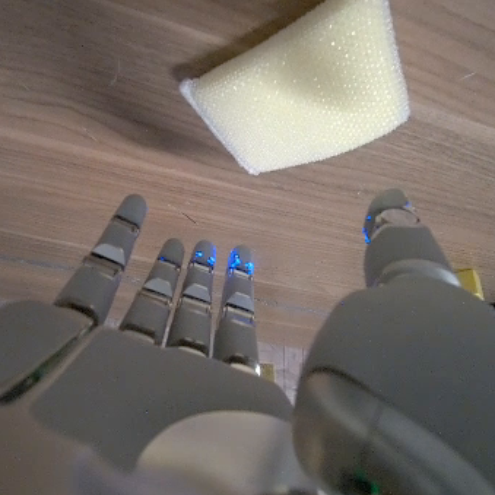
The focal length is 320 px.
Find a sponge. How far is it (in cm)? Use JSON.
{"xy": [304, 98], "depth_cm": 17.0}
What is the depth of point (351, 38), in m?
0.14
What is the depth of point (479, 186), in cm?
24.2
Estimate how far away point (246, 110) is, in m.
0.18
